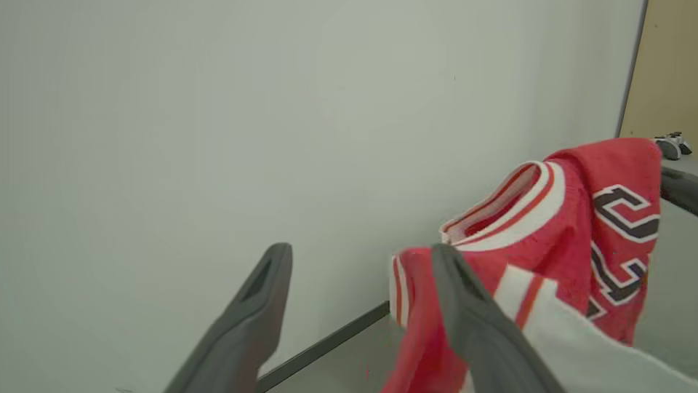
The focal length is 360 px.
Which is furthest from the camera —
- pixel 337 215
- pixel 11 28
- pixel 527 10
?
pixel 527 10

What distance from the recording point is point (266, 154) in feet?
2.266

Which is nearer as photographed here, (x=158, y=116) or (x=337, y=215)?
(x=158, y=116)

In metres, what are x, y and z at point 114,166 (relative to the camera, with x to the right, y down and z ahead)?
(-0.359, -0.046, 0.557)

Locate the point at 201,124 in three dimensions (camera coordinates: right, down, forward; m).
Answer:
(-0.248, -0.121, 0.617)

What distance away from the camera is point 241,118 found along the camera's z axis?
65.1 cm

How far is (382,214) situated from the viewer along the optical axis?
0.895 metres

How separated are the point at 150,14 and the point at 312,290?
59.4 centimetres

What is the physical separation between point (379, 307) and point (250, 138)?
0.574 m

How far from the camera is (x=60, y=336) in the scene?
54.9 cm

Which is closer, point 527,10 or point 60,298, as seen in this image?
point 60,298

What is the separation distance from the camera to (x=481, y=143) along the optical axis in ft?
3.509

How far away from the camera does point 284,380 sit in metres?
0.826

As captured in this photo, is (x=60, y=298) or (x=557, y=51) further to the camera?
(x=557, y=51)

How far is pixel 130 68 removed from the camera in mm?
546

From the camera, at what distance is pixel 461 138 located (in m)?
1.008

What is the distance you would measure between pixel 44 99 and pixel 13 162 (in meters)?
0.096

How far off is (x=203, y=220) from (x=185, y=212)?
34mm

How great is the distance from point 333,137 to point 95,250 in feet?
1.542

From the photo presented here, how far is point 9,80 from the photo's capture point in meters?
0.474

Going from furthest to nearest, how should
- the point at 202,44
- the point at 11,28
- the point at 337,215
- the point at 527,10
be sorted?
1. the point at 527,10
2. the point at 337,215
3. the point at 202,44
4. the point at 11,28

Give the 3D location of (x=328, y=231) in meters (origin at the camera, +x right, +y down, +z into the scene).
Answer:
(-0.047, 0.082, 0.811)

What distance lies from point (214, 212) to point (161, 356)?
29.1 centimetres
